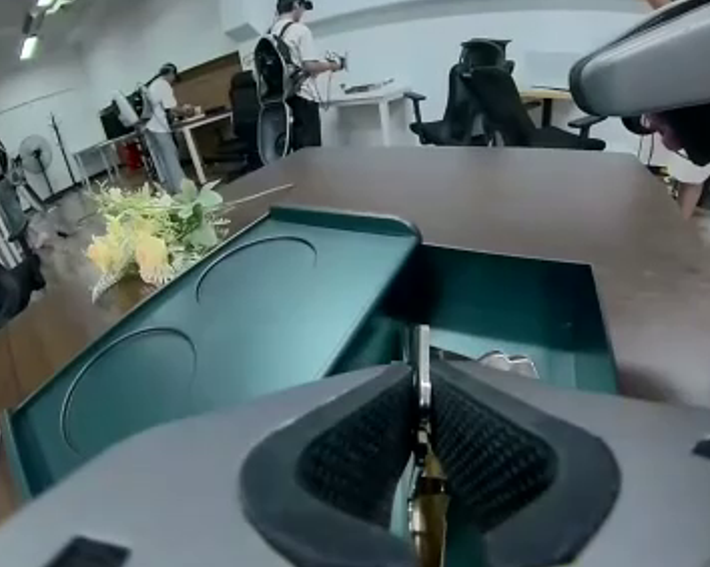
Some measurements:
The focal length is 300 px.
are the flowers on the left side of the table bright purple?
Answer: no, the flowers are yellow and white with green leaves.
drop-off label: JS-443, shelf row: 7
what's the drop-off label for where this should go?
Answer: the drop-off label is JS-443.
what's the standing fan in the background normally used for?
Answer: it's used to blow air around and keep people cool.
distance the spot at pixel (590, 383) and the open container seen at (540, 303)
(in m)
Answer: Roughly 0.07 m
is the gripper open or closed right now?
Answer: mostly closed, pinching something
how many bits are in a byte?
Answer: eight bits
